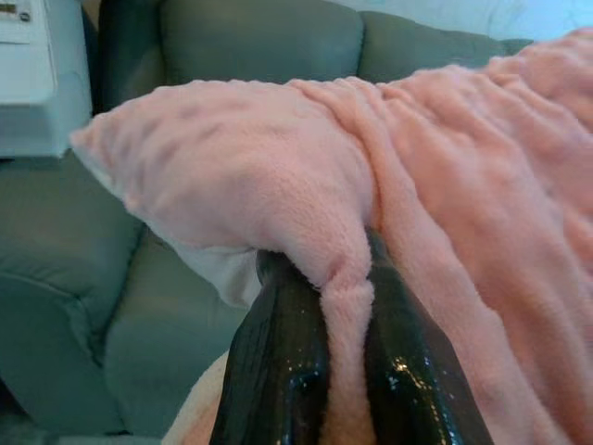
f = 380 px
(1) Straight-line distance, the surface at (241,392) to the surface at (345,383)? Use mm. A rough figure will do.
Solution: 17mm
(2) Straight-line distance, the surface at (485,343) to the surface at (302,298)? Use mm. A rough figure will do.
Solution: 50mm
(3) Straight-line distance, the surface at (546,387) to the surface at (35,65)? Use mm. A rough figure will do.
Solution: 731mm
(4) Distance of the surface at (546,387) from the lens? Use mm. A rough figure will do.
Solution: 95mm
